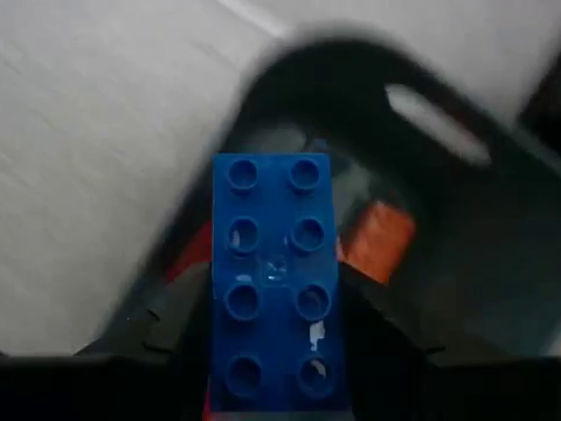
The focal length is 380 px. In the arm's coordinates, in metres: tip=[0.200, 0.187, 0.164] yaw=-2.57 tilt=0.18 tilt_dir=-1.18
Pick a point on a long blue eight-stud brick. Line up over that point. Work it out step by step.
Long blue eight-stud brick: pixel (272, 281)
Spot straight below the gripper: (275, 277)
Error right in the image ~ -0.003 m
Error up in the image ~ 0.004 m
Image right, in the arm's axes = (cos(yaw), sin(yaw)) = (cos(-2.57), sin(-2.57)) = (-0.841, -0.541)
Image up, in the arm's axes = (-sin(yaw), cos(yaw)) = (0.541, -0.841)
Move = error right * image right + error up * image up = -0.003 * (-0.841, -0.541) + 0.004 * (0.541, -0.841) = (0.005, -0.002) m
Target = tip + move = (0.200, 0.187) + (0.005, -0.002) = (0.205, 0.185) m
Distance to move = sqrt(0.005**2 + (-0.002)**2) = 0.005 m
Lined up to begin with (within 0.02 m)? 0.005 < 0.02, so yes
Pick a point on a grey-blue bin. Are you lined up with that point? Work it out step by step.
Grey-blue bin: pixel (520, 233)
Spot straight below the gripper: (275, 277)
Error right in the image ~ 0.151 m
Error up in the image ~ -0.011 m, after correcting for the viewing angle (in raw pixels, the point is above the landing spot)
Image right, in the arm's axes = (cos(yaw), sin(yaw)) = (cos(-2.57), sin(-2.57)) = (-0.841, -0.541)
Image up, in the arm's axes = (-sin(yaw), cos(yaw)) = (0.541, -0.841)
Move = error right * image right + error up * image up = 0.151 * (-0.841, -0.541) + (-0.011) * (0.541, -0.841) = (-0.133, -0.072) m
Target = tip + move = (0.200, 0.187) + (-0.133, -0.072) = (0.067, 0.115) m
Distance to move = sqrt((-0.133)**2 + (-0.072)**2) = 0.151 m
Lined up (within 0.02 m)? 0.151 >= 0.02, so no
